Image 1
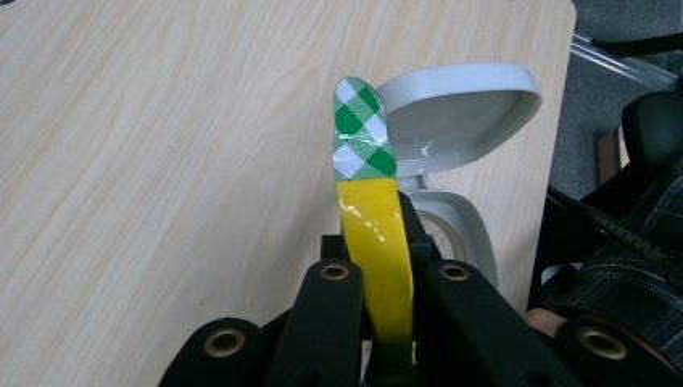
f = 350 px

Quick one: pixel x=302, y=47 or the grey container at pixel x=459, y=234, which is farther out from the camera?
Pixel x=302, y=47.
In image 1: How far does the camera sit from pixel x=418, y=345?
0.078 metres.
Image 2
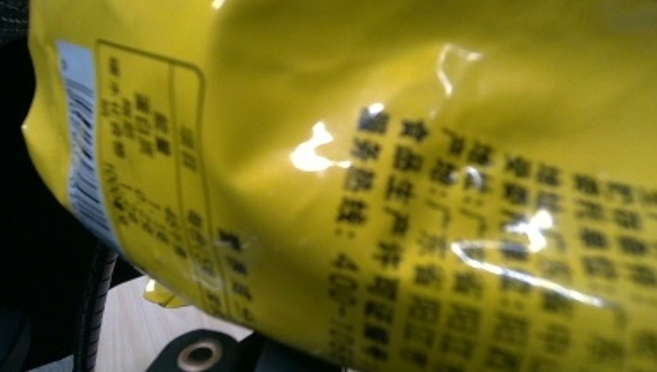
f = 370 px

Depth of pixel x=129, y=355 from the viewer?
0.262 metres.
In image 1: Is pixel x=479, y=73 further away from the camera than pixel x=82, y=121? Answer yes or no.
No.
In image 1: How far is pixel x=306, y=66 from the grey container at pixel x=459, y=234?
0.206 metres.
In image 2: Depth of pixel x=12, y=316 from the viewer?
0.259 metres.
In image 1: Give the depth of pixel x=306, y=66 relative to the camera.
0.318 metres.
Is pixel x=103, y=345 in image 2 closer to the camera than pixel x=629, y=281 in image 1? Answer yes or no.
No.
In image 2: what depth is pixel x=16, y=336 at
0.246 metres.
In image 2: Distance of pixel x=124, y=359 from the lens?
0.259 metres.
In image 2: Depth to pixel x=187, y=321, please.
0.291 metres.
